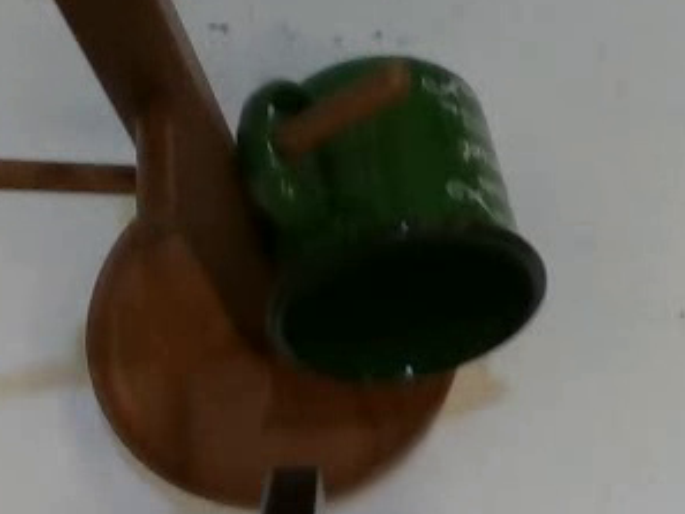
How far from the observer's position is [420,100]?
17.78 inches

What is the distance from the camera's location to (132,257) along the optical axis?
22.02 inches

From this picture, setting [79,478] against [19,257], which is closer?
[79,478]

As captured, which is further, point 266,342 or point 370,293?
point 266,342

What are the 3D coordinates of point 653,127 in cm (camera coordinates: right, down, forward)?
(12.8, -5.3, 57.1)

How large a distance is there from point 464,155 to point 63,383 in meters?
0.212

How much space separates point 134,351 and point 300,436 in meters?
0.076

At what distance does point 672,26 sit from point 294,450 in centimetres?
24.2

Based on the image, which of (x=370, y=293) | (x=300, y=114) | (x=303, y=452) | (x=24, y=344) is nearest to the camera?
(x=300, y=114)

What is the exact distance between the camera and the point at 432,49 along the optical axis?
1.985 ft

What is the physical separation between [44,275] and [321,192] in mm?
200

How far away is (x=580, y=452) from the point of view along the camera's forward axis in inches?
20.46

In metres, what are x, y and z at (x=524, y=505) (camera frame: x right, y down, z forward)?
(0.067, 0.092, 0.515)

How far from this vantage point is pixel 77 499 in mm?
545

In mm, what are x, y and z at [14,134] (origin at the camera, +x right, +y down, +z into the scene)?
(-145, -54, 622)

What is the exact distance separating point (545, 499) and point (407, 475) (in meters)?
0.053

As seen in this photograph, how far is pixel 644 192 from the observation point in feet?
1.836

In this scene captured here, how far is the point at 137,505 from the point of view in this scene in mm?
540

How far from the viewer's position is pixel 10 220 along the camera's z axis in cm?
60.3

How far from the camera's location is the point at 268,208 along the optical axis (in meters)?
0.426

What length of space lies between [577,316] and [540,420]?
0.147 ft

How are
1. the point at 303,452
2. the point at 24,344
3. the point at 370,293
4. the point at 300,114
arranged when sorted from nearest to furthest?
1. the point at 300,114
2. the point at 370,293
3. the point at 303,452
4. the point at 24,344

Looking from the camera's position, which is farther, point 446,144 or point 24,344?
point 24,344
